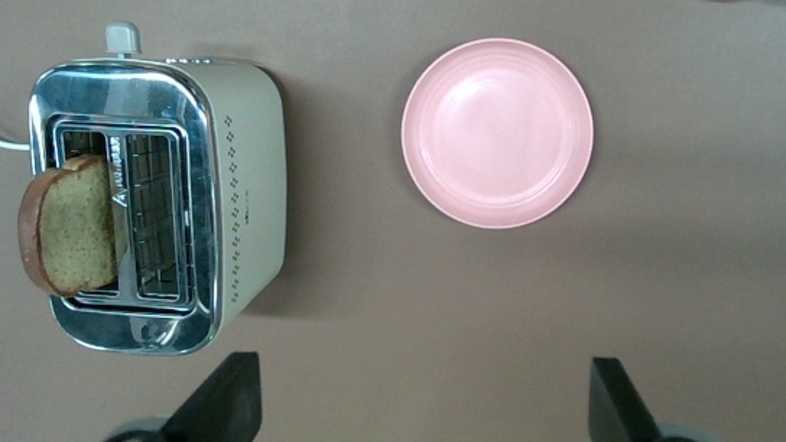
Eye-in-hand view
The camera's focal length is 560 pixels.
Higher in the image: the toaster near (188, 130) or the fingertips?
the toaster near (188, 130)
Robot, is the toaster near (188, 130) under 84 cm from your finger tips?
yes
